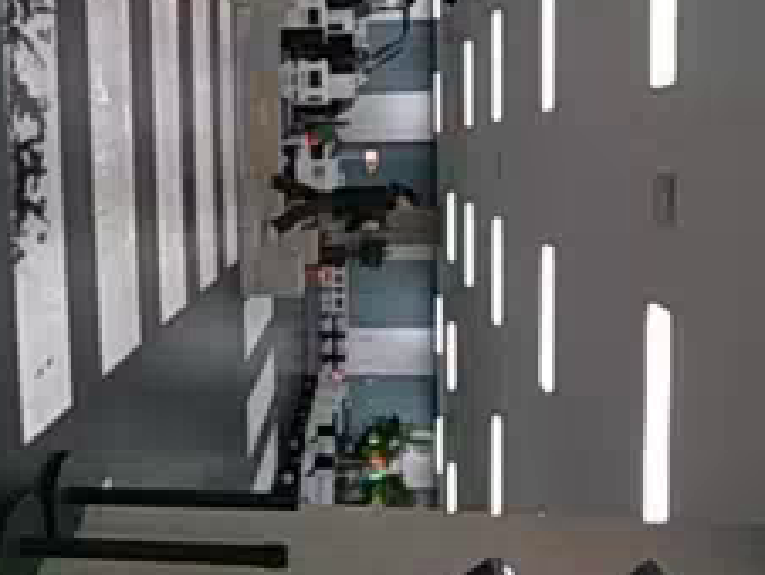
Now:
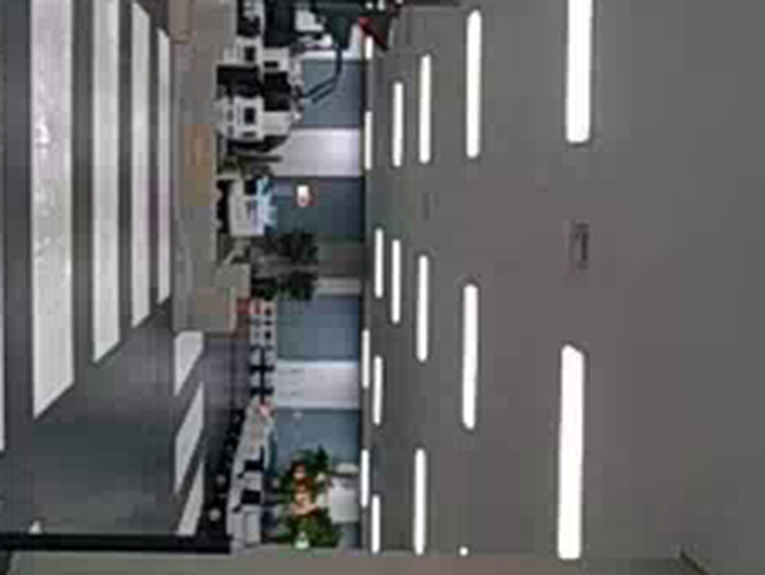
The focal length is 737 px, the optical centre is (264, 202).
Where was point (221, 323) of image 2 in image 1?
[290, 285]
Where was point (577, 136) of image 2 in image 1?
[661, 82]
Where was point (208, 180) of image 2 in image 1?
[273, 145]
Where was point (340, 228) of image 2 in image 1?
[410, 193]
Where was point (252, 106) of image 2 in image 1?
[317, 69]
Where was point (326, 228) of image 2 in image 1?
[396, 193]
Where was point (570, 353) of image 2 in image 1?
[655, 310]
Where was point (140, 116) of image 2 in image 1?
[202, 77]
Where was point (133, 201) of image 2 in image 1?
[197, 164]
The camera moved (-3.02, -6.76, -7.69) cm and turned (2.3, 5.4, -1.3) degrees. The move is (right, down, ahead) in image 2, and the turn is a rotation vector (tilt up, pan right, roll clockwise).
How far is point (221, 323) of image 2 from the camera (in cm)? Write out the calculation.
Same point in image 1: (290, 285)
Lens distortion: small
Corrected for the turn = (290, 285) rotated by (-2.3, -5.4, 1.3) degrees = (218, 315)
Parallax in y = 315 - 323 = -8 px, too small to triangulate
Depth: about 664.5 cm
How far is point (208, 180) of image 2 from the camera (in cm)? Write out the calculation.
Same point in image 1: (273, 145)
Lens distortion: small
Corrected for the turn = (273, 145) rotated by (-2.3, -5.4, 1.3) degrees = (204, 174)
Parallax in y = 174 - 180 = -6 px, too small to triangulate
Depth: about 731.5 cm
